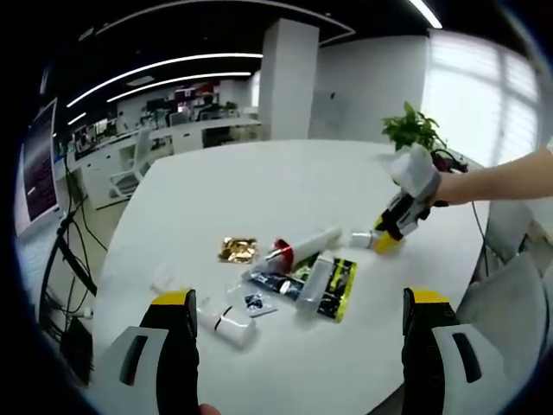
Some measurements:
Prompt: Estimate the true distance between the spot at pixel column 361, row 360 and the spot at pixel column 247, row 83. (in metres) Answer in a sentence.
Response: The actual distance between the spot at pixel column 361, row 360 and the spot at pixel column 247, row 83 is close to 6.366m.

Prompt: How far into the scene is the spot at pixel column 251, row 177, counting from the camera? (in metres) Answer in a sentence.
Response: The distance from the camera to the spot at pixel column 251, row 177 is 0.587m.

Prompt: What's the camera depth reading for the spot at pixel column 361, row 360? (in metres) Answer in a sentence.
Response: Relative to the camera, the spot at pixel column 361, row 360 sits at a depth of 0.163m.

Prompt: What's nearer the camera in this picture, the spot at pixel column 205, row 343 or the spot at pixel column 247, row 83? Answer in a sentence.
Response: Weighing the spot at pixel column 205, row 343 against the spot at pixel column 247, row 83 for camera distance, the nearer is the spot at pixel column 205, row 343.

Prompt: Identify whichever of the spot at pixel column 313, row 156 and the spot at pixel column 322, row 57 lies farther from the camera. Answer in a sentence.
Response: For the spot at pixel column 313, row 156 versus the spot at pixel column 322, row 57, the deeper object is the spot at pixel column 322, row 57.

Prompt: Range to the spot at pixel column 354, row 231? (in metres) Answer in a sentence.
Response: The camera sees the spot at pixel column 354, row 231 at a depth of 0.344m.

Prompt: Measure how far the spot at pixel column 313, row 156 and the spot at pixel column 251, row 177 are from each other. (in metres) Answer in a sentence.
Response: Between the spot at pixel column 313, row 156 and the spot at pixel column 251, row 177, the distance is 0.374m.

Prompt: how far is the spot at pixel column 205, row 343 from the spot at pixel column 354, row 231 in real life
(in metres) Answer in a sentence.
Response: The spot at pixel column 354, row 231 and the spot at pixel column 205, row 343 are 0.318m apart.

